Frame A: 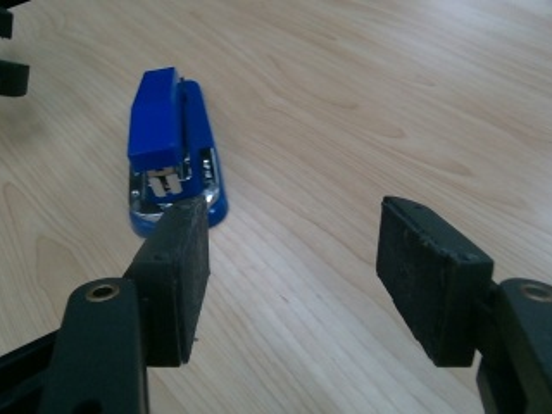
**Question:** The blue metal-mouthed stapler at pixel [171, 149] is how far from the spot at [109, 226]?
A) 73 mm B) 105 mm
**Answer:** A) 73 mm

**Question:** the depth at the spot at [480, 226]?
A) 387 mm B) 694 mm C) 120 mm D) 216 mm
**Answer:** D) 216 mm

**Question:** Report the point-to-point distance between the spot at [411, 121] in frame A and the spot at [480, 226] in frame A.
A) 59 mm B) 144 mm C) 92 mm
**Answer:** C) 92 mm

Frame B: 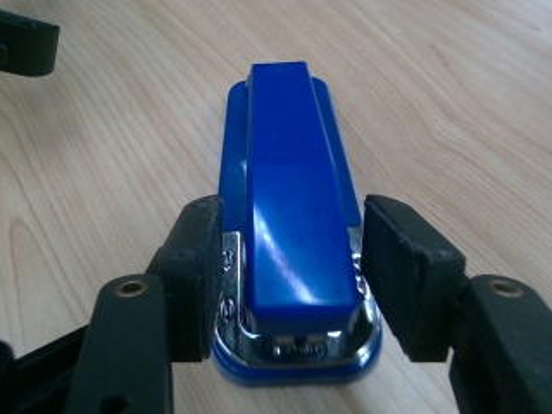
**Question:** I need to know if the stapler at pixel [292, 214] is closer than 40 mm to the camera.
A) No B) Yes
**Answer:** A) No

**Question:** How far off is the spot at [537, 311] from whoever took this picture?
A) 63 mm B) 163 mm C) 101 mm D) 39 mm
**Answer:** A) 63 mm

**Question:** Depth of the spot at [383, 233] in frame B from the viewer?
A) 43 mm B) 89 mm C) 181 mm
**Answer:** B) 89 mm

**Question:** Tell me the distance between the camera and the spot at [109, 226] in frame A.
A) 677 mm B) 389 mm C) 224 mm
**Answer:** C) 224 mm

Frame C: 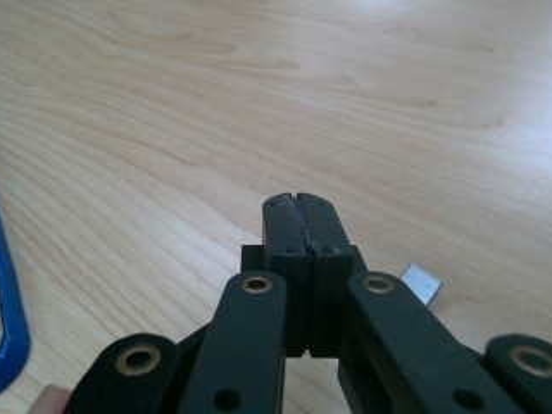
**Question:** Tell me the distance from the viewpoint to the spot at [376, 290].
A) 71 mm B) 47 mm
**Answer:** A) 71 mm

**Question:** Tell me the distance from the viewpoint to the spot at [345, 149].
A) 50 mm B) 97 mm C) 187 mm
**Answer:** C) 187 mm

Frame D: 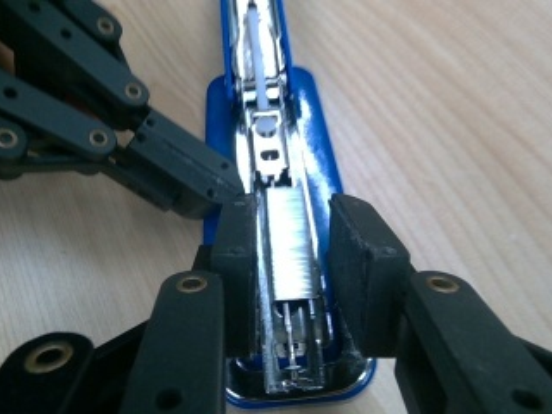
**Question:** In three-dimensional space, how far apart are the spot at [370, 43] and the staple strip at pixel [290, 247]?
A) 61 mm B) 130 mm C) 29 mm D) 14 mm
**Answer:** B) 130 mm

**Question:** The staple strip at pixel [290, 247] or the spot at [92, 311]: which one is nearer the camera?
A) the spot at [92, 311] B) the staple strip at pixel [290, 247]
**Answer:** B) the staple strip at pixel [290, 247]

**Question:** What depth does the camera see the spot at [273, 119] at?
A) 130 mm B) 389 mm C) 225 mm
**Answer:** A) 130 mm

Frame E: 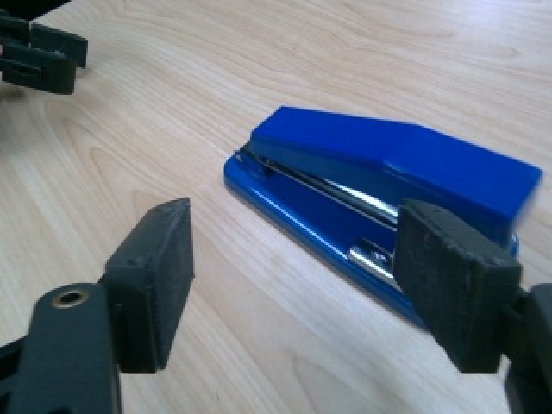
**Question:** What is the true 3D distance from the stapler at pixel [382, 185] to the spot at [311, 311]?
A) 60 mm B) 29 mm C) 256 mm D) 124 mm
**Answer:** A) 60 mm

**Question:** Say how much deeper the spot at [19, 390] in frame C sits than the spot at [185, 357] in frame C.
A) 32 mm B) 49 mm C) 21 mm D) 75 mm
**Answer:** D) 75 mm

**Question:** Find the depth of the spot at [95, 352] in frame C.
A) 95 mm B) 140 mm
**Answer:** B) 140 mm

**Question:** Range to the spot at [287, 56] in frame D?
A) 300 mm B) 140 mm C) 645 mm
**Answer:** B) 140 mm

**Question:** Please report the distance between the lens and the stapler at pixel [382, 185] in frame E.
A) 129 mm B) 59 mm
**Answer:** A) 129 mm

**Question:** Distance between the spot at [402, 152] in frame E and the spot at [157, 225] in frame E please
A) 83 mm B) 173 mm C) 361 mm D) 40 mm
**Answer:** A) 83 mm

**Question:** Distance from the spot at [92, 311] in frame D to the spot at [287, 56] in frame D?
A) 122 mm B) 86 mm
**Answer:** A) 122 mm

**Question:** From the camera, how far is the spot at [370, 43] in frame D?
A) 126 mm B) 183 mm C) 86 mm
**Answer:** B) 183 mm

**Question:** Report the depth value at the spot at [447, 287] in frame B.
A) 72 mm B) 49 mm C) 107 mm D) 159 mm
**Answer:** A) 72 mm

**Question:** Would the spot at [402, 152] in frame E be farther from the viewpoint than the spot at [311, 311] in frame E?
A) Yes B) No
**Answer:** B) No

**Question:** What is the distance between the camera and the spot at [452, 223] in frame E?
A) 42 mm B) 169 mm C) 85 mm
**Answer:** C) 85 mm

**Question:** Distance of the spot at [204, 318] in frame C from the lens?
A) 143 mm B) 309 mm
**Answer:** A) 143 mm

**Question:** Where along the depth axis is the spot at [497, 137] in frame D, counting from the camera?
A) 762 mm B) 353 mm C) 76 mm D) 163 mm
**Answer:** D) 163 mm

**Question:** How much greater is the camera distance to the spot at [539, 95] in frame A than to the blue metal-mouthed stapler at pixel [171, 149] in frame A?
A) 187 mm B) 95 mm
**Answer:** B) 95 mm

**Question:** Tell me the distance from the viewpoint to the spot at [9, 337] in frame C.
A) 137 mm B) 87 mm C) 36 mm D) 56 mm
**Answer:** A) 137 mm

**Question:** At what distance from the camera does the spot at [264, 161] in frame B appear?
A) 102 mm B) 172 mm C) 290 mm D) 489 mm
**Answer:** A) 102 mm

